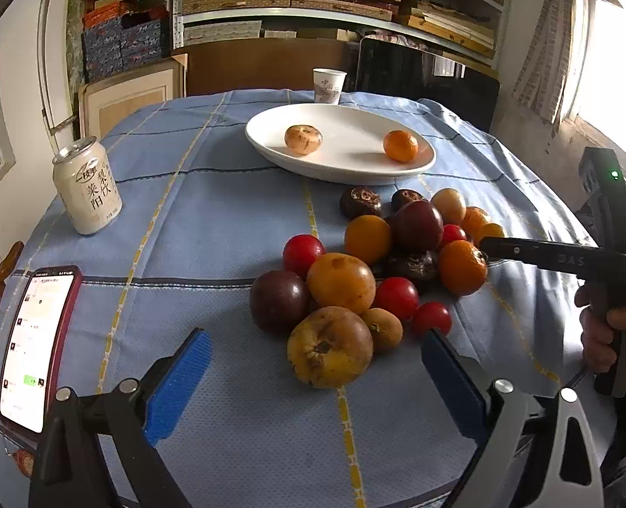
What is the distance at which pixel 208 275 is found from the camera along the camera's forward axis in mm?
192

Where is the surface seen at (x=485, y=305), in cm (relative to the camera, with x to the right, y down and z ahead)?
(14.7, 4.4, 18.9)

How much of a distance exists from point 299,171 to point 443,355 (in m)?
0.227

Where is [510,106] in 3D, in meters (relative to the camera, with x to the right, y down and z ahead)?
(1.254, -0.951, 1.149)

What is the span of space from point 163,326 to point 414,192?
25.9cm

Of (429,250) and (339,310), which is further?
(429,250)

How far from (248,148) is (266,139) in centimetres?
2.9

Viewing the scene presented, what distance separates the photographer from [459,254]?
17.8cm

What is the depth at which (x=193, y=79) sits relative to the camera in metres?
1.018

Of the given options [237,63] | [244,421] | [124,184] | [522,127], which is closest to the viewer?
[244,421]

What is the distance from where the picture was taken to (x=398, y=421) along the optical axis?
12.3 centimetres

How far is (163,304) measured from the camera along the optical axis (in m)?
0.169

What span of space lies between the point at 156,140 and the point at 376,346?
1.447 ft

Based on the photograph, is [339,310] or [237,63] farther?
[237,63]

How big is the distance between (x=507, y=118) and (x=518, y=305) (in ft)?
5.680

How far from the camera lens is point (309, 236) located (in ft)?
0.633

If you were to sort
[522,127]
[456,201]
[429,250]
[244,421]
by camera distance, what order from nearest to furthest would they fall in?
[244,421], [429,250], [456,201], [522,127]

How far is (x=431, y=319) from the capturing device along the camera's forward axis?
0.515ft

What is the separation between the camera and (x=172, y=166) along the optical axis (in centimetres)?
29.9

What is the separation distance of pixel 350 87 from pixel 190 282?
1398 millimetres

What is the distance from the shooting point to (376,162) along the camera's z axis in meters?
0.326

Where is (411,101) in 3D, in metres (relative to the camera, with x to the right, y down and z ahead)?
(0.283, -0.444, 0.642)

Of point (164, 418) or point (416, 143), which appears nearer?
point (164, 418)
